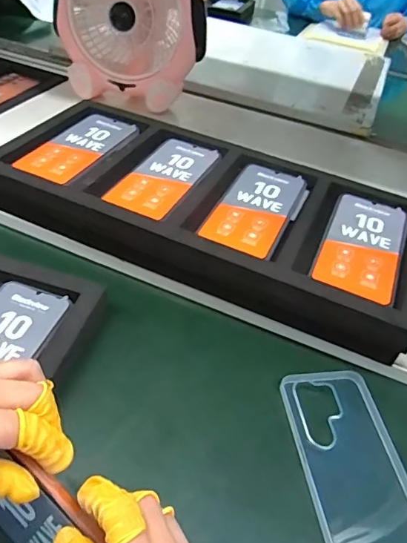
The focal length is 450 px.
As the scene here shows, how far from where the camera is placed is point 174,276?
48.3 cm

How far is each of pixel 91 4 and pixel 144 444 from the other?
703mm

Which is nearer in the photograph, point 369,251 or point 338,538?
point 338,538

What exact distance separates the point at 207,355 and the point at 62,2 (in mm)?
650

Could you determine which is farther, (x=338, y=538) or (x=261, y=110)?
(x=261, y=110)

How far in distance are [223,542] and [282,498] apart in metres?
0.057

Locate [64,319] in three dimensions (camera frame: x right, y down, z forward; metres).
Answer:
(-0.132, 0.046, 0.430)

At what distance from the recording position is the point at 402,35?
1379 millimetres

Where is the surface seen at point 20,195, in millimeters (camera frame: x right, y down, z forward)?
(-206, -86, 504)

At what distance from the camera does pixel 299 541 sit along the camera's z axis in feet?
1.115

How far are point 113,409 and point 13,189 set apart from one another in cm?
27.2

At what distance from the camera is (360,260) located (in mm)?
464

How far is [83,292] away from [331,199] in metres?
0.302

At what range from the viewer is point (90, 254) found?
520 millimetres

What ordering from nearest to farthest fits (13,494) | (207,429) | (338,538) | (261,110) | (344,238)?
1. (13,494)
2. (338,538)
3. (207,429)
4. (344,238)
5. (261,110)

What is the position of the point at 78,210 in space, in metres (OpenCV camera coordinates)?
(-0.133, -0.065, 0.476)

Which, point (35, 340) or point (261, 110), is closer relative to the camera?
point (35, 340)

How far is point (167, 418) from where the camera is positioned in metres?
0.395

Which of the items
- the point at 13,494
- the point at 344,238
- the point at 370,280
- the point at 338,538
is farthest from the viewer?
the point at 344,238

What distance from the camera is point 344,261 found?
0.460 meters

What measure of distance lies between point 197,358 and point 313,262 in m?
0.147

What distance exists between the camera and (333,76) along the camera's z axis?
3.403 ft

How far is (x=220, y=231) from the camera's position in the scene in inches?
18.71
